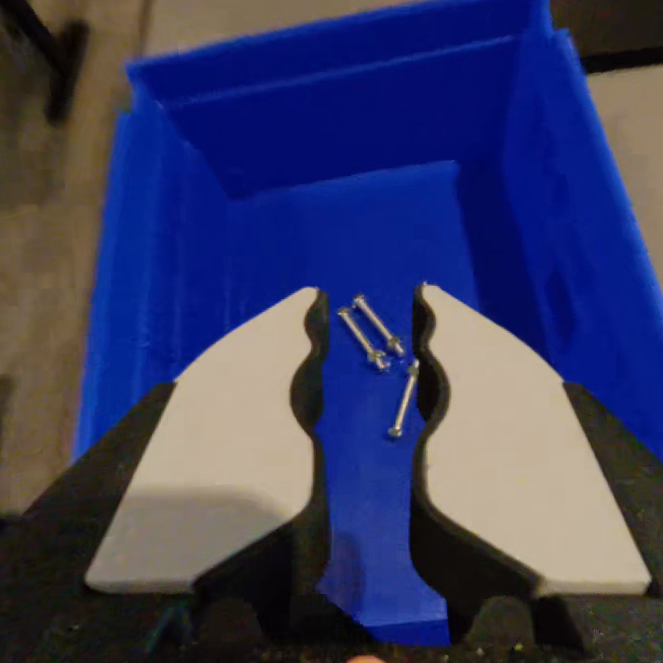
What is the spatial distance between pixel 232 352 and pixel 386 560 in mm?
189

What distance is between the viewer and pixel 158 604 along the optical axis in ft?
0.205

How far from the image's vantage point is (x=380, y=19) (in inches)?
10.12

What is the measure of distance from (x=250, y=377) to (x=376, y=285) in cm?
22.0

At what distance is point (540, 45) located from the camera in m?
0.244

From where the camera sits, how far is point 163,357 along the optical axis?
251 millimetres

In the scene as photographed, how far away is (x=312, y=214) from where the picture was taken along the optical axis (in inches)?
13.41

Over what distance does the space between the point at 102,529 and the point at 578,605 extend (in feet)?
0.200

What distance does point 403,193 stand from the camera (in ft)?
1.090

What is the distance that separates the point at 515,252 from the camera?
298 millimetres

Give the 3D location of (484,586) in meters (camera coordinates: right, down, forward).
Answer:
(0.020, 0.033, 0.066)

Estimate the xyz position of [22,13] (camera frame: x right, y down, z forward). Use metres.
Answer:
(-1.136, -1.183, 2.049)

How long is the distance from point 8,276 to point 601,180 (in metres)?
2.083

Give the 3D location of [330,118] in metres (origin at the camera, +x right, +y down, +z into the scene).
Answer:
(0.001, -0.124, 0.304)

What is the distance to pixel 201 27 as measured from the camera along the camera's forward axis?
0.436 m

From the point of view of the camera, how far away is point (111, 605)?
0.205 feet
